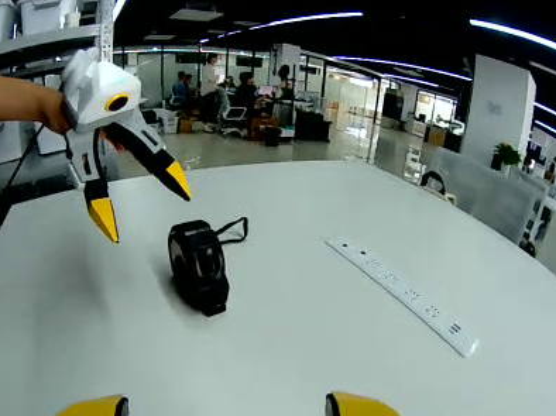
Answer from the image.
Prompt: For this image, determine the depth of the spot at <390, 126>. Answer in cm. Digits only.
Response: 563.0

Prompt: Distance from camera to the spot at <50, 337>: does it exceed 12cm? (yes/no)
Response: Yes.

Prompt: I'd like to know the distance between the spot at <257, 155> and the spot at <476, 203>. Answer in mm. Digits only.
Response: 3193

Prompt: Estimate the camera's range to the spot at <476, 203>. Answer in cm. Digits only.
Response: 85.6

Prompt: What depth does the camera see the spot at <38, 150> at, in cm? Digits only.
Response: 106.2

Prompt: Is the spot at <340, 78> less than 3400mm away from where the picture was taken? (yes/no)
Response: No.

